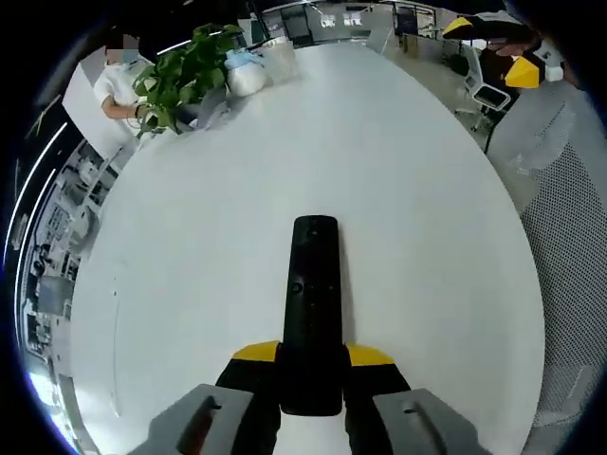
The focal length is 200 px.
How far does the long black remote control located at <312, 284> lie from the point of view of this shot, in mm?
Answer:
The depth is 126mm.
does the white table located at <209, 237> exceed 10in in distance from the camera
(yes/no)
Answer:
No.
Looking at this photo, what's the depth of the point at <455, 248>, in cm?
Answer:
About 14.8cm from the camera.
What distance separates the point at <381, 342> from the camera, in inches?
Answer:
The depth is 5.2in.
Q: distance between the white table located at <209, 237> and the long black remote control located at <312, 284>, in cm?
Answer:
Straight line: 15.0cm.
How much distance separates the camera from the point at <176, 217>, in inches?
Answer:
Roughly 9.6in.
